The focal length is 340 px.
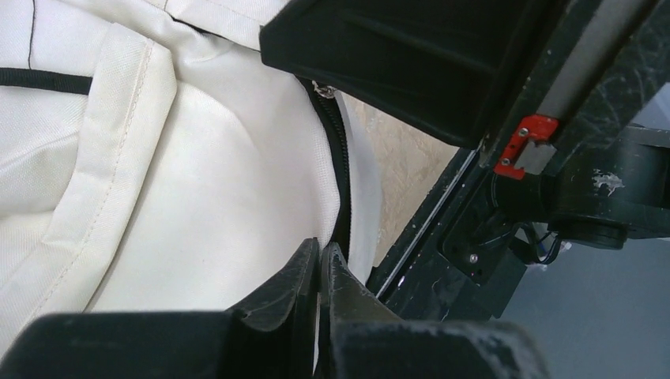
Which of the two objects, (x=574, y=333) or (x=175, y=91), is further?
(x=574, y=333)

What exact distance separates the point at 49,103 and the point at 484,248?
0.367 m

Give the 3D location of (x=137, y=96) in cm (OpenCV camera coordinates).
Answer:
(-11.9, -5.6, 20.0)

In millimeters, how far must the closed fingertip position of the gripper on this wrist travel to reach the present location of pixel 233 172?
118

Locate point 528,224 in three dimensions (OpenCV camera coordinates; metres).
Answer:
(0.194, 0.034, 0.347)

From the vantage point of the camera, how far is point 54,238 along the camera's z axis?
20.1 cm

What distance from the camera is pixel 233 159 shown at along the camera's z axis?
0.773 feet

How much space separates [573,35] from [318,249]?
3.98 inches

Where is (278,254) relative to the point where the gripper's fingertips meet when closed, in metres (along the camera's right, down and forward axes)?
(-0.037, 0.021, 0.098)

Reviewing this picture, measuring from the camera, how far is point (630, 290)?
442 mm

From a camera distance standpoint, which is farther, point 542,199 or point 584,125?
point 542,199

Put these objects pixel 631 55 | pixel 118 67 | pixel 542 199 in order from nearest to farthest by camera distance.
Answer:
pixel 631 55 → pixel 118 67 → pixel 542 199

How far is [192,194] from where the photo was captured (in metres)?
0.238

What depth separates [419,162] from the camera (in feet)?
1.082

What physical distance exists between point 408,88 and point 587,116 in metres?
0.048

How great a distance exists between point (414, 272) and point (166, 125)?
0.801 ft

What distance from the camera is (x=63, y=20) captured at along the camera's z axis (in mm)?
198

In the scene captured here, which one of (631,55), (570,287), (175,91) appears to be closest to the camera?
(631,55)

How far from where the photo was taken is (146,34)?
20.4cm

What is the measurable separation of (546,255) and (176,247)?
0.369m

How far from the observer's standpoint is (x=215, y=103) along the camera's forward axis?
22.7cm

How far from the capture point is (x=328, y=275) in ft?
0.338

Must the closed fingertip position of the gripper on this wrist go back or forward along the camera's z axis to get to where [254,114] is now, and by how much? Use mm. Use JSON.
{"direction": "forward", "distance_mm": 71}

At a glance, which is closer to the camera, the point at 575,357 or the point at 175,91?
the point at 175,91

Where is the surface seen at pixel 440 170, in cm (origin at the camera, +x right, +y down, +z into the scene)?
(10.0, -2.0, 33.9)

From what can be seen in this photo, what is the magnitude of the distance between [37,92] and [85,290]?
121 millimetres

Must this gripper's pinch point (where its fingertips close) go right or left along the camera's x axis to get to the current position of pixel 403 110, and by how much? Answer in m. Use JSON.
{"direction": "right", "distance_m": 0.027}
